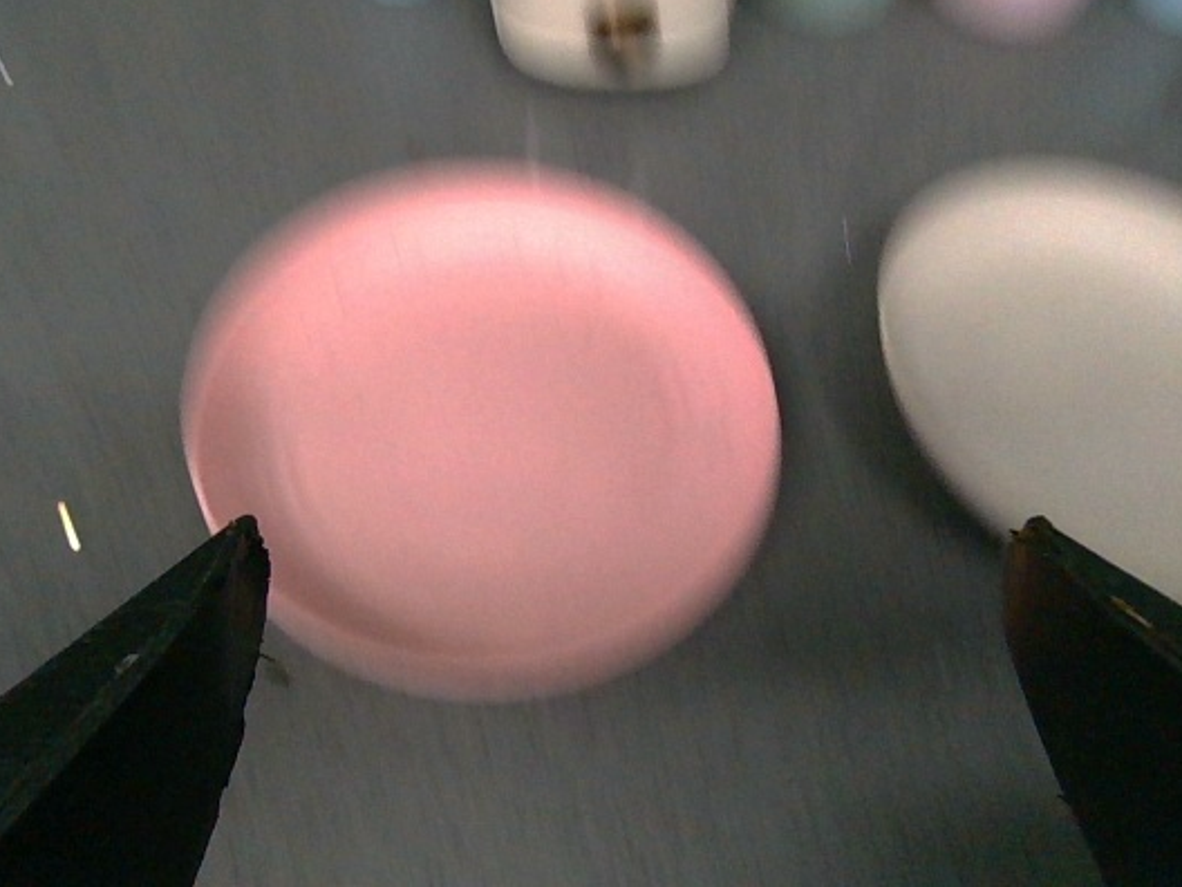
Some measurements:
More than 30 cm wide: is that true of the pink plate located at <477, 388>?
no
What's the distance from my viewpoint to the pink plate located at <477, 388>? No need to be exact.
That's 39 cm.
